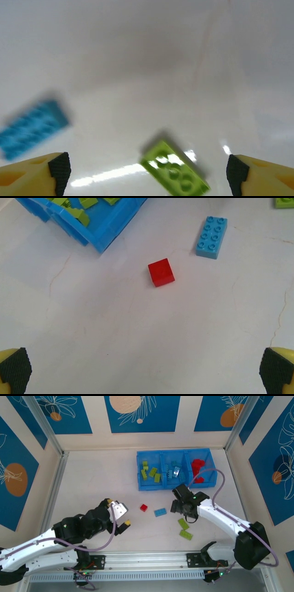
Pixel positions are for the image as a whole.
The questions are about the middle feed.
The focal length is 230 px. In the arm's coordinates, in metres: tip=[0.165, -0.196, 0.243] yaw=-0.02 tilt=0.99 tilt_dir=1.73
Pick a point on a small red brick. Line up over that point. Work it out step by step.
Small red brick: pixel (160, 272)
Where the gripper would land: (195, 389)
Error right in the picture ≈ -0.028 m
Error up in the picture ≈ 0.155 m
Picture right, in the arm's axes = (cos(yaw), sin(yaw)) = (cos(-0.02), sin(-0.02)) = (1.000, -0.020)
Picture up, in the arm's axes = (-sin(yaw), cos(yaw)) = (0.020, 1.000)
Move = error right × picture right + error up × picture up = -0.028 × (1.000, -0.020) + 0.155 × (0.020, 1.000) = (-0.025, 0.156) m
New position = tip + move = (0.165, -0.196) + (-0.025, 0.156) = (0.140, -0.040) m
Length of the move = √((-0.025)² + 0.156²) = 0.158 m
Already lined up (within 0.02 m)? 0.158 ≥ 0.02, so no
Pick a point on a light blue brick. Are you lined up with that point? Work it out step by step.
Light blue brick: pixel (211, 237)
Where the gripper would land: (195, 389)
Error right in the picture ≈ 0.052 m
Error up in the picture ≈ 0.203 m
Picture right, in the arm's axes = (cos(yaw), sin(yaw)) = (cos(-0.02), sin(-0.02)) = (1.000, -0.020)
Picture up, in the arm's axes = (-sin(yaw), cos(yaw)) = (0.020, 1.000)
Move = error right × picture right + error up × picture up = 0.052 × (1.000, -0.020) + 0.203 × (0.020, 1.000) = (0.056, 0.202) m
New position = tip + move = (0.165, -0.196) + (0.056, 0.202) = (0.221, 0.006) m
Length of the move = √(0.056² + 0.202²) = 0.210 m
Lined up (within 0.02 m)? 0.210 ≥ 0.02, so no
